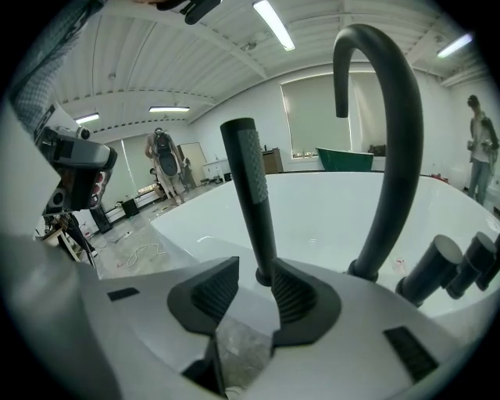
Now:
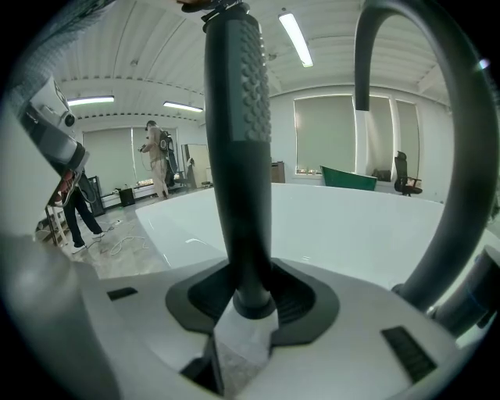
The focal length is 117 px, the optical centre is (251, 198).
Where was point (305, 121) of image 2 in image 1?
[295, 105]
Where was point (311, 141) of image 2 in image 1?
[303, 124]
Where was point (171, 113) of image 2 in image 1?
[158, 117]
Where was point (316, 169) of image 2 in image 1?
[312, 151]
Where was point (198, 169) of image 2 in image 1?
[195, 167]
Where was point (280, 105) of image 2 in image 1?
[266, 92]
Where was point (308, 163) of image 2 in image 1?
[303, 146]
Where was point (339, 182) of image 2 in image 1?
[336, 163]
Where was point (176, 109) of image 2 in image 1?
[163, 112]
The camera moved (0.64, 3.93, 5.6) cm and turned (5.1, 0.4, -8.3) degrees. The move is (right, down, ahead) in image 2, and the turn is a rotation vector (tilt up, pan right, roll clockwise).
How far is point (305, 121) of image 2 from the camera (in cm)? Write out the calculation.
Match in image 1: (295, 105)
Lens distortion: too large to triangulate
Depth by eye ≈ 310.1 cm
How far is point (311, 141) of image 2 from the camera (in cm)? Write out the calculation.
Match in image 1: (303, 124)
Lens distortion: too large to triangulate
Depth by eye ≈ 322.2 cm
